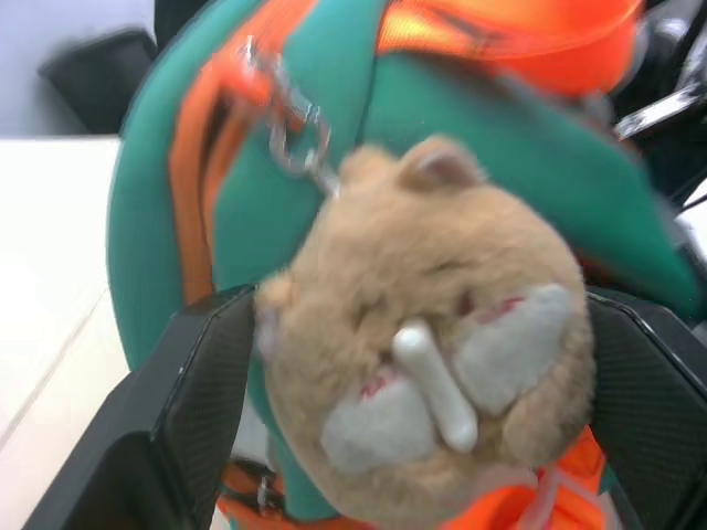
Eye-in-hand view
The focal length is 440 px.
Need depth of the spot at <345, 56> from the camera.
104 mm

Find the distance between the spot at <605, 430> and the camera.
78 mm

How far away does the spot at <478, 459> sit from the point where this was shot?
80 mm

